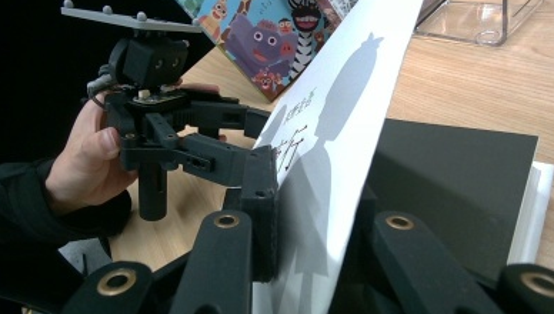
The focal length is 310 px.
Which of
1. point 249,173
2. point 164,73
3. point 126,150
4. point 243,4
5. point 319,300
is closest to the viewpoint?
point 319,300

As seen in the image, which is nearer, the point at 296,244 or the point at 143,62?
the point at 296,244

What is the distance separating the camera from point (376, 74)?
83 millimetres

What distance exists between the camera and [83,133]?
0.219m

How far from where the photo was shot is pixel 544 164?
17.0 centimetres

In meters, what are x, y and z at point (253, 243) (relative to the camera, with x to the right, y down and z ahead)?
(-0.006, 0.021, 0.077)

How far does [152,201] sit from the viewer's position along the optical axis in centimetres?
26.2

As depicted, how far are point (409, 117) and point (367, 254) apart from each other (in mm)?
191

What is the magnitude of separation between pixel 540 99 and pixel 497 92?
0.024 meters

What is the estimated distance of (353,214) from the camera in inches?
2.66

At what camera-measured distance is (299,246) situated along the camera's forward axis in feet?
0.260

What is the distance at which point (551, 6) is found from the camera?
240 millimetres

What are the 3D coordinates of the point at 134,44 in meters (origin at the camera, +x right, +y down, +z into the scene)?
(-0.099, -0.078, 0.211)

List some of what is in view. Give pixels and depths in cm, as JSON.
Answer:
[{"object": "leaning picture books", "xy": [264, 30], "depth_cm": 32.4}]

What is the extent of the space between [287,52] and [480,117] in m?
0.196

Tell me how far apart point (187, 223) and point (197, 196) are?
29 millimetres

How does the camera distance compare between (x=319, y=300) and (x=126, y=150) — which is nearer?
(x=319, y=300)

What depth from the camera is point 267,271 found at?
80 millimetres
